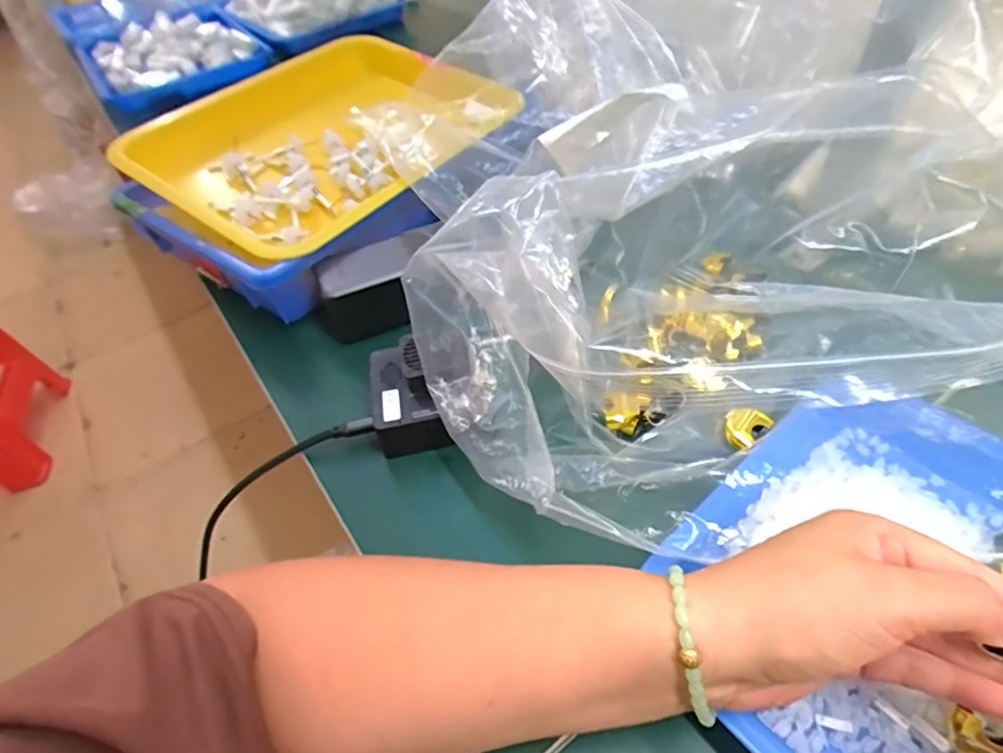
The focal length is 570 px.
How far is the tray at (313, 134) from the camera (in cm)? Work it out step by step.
Endpoints: (108, 158), (521, 100)
Real size ≈ 40.9 cm
Size in pixels = √((521 - 108)² + (158 - 100)²) = 417 px
Depth = focal length · real size / size in pixels = 570 · 40.9 / 417 = 55.9 cm
